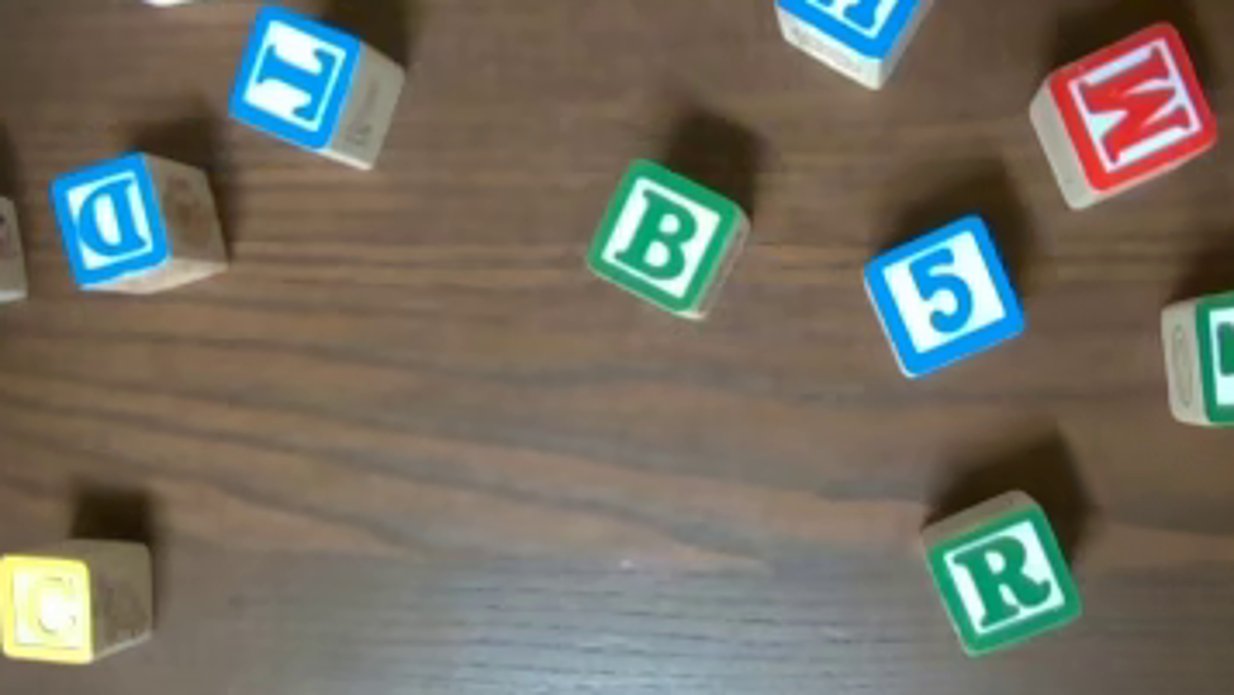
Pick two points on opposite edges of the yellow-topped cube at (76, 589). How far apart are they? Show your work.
Physical size: about 3.6 cm
Edges: (76, 541), (76, 665)
Size in the image = 665 - 541 = 124 px
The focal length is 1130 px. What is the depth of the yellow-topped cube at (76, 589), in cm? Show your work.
Depth = focal length * physical size / size in the image = 1130 * 3.6 / 124 = 32.8 cm
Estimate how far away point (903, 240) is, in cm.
29.7
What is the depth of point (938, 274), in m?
0.267
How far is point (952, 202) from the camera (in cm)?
29.3
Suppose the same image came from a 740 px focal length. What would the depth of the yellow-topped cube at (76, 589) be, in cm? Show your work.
Depth = focal length * physical size / size in the image = 740 * 3.6 / 124 = 21.5 cm
